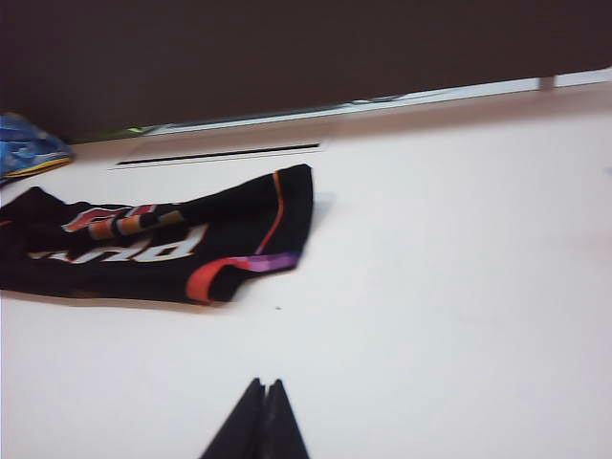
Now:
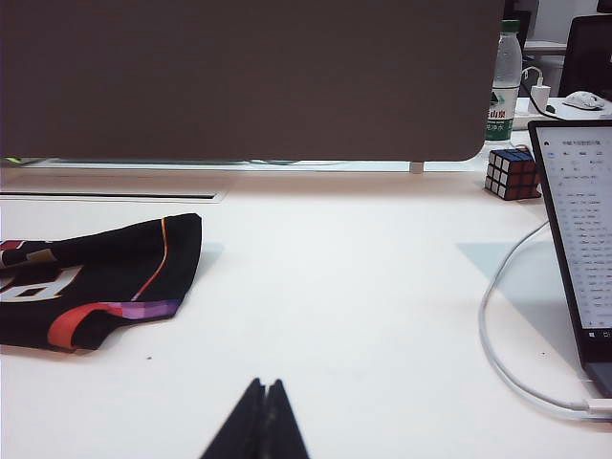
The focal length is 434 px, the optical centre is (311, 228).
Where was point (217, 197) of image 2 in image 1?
[324, 144]
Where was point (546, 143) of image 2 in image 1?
out of view
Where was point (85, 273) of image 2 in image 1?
[212, 230]
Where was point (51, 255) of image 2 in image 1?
[179, 216]
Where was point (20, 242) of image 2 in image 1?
[152, 206]
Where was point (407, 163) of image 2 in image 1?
[534, 80]
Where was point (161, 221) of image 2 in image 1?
[273, 175]
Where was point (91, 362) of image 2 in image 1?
[226, 314]
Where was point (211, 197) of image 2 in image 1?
[318, 145]
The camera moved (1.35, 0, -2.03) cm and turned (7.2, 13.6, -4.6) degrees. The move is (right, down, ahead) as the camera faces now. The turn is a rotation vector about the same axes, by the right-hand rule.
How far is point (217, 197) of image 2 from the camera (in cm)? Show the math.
Match in image 1: (324, 144)
Lens distortion: small
With the camera's turn undone = (324, 144) rotated by (-7.2, -13.6, 4.6) degrees = (225, 196)
Parallax in x = 225 - 217 = 8 px, too small to triangulate
Depth: about 65.2 cm
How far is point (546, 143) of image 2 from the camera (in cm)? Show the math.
Match in image 1: out of view, so can't triangulate
Depth: about 37.8 cm
